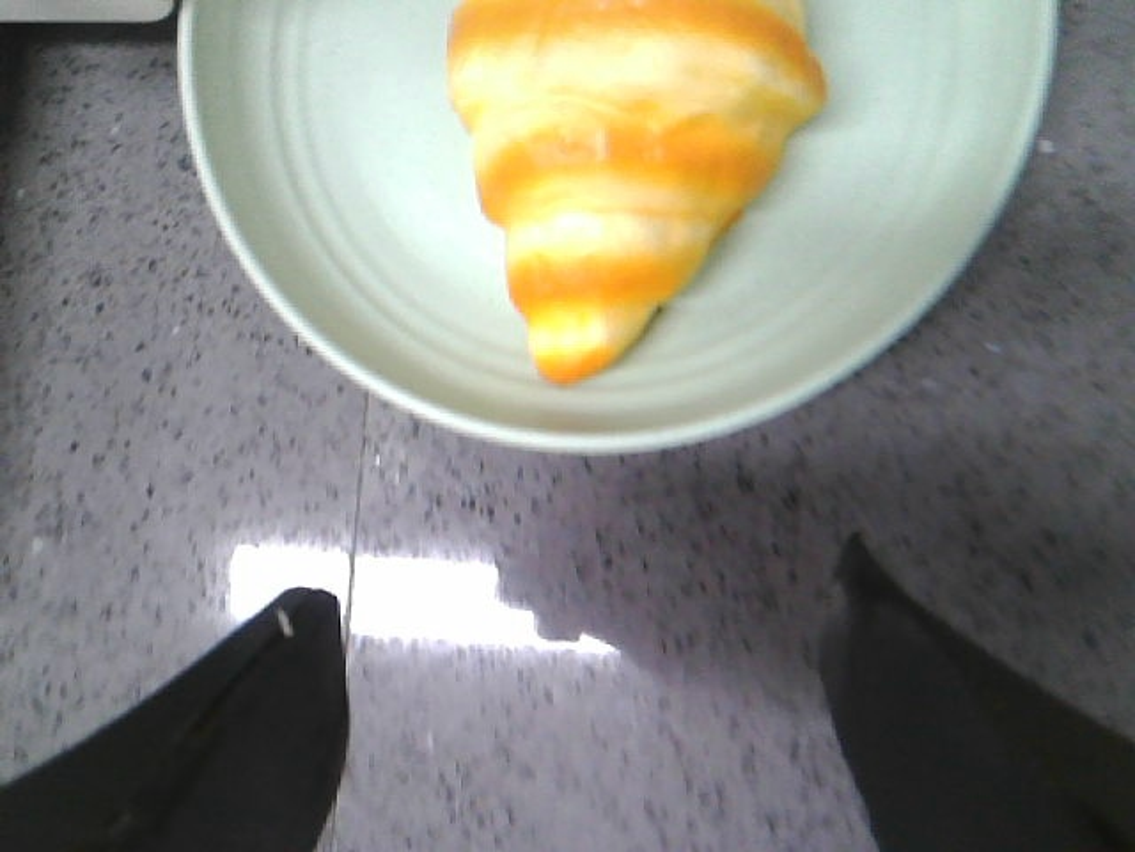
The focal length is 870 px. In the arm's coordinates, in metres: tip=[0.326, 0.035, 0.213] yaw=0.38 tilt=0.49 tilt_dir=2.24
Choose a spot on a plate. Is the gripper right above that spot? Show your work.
Plate: at (328, 142)
Where the gripper would land: (642, 579)
Gap right in the image: about -0.076 m
Gap up in the image: about 0.113 m
Image right, in the arm's axes = (cos(yaw), sin(yaw)) = (cos(0.38), sin(0.38)) = (0.929, 0.371)
Image up, in the arm's axes = (-sin(yaw), cos(yaw)) = (-0.371, 0.929)
Move = gap right * image right + gap up * image up = -0.076 * (0.929, 0.371) + 0.113 * (-0.371, 0.929) = (-0.113, 0.077) m
Goal = tip + move = (0.326, 0.035) + (-0.113, 0.077) = (0.213, 0.112) m
Distance to move = sqrt((-0.113)^2 + 0.077^2) = 0.137 m
Lined up (within 0.02 m)? 0.137 >= 0.02, so no
